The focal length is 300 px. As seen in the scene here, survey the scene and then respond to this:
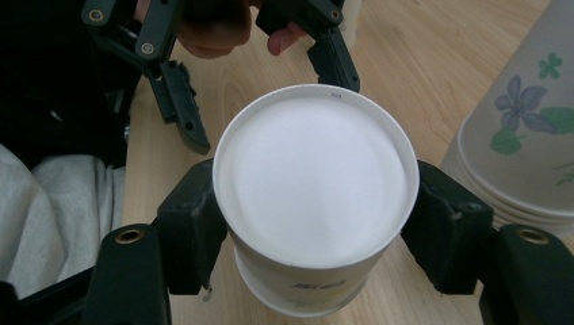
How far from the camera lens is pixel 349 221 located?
0.247ft

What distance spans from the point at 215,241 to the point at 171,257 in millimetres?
14

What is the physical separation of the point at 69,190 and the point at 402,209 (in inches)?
12.16

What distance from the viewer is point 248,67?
1.236 feet

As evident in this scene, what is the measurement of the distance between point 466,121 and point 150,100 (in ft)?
1.127

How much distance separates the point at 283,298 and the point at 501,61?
35.7cm

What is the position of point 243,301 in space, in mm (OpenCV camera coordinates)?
(-32, 102, 216)

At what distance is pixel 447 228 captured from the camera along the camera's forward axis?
0.232ft

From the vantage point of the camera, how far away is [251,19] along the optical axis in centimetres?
19.1

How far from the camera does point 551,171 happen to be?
0.113m

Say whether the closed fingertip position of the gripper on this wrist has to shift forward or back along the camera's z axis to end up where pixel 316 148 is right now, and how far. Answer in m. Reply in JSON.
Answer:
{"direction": "back", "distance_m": 0.026}

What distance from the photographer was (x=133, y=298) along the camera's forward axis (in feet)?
0.168

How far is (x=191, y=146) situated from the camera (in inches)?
5.11

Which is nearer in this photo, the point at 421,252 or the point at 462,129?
the point at 421,252

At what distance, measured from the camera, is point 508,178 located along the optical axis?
127 millimetres

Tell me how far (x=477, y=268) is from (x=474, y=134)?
0.301 feet

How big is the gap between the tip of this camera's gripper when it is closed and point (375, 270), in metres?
0.136

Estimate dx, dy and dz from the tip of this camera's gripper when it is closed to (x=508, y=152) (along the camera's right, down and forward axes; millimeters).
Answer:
(84, -11, 9)

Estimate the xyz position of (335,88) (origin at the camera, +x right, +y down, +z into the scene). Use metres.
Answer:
(0.015, -0.022, 0.089)

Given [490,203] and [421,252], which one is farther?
[490,203]

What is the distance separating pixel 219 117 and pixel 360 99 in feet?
0.865

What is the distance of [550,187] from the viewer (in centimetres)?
11.8

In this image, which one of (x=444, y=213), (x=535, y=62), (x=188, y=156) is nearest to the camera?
(x=444, y=213)

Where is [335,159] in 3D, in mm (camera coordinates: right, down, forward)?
(14, -1, 84)

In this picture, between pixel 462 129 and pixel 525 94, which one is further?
pixel 462 129

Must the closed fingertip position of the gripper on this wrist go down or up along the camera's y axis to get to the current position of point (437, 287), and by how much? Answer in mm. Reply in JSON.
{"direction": "down", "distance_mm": 26}

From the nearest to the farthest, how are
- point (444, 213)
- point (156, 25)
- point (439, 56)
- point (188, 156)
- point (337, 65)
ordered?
point (444, 213) → point (156, 25) → point (337, 65) → point (188, 156) → point (439, 56)
